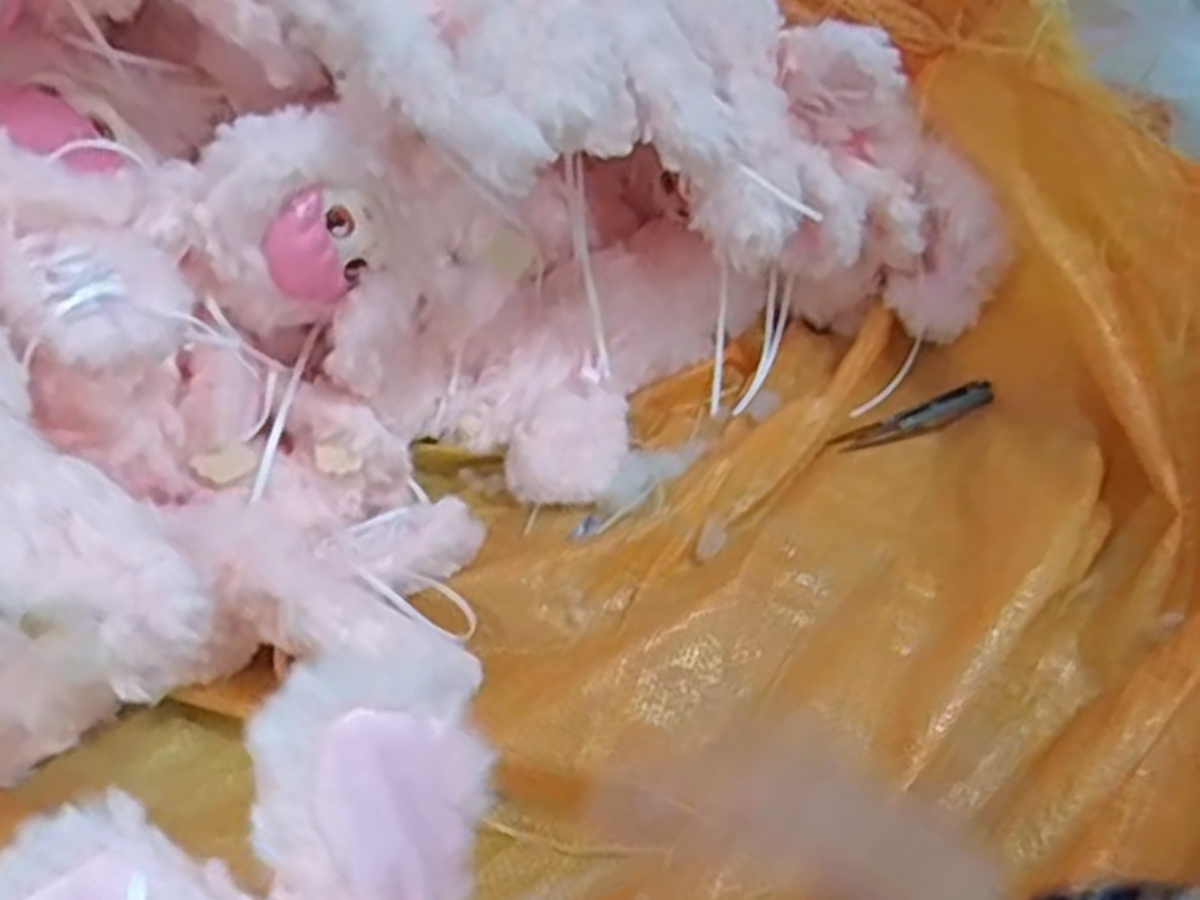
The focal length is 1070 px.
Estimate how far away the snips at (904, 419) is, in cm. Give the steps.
Edges: (840, 450), (993, 387)
True size ≈ 9.2 cm
Size in pixels = √((993 - 840)² + (450 - 387)²) = 165 px
Depth = focal length · true size / size in pixels = 1070 · 9.2 / 165 = 59.7 cm
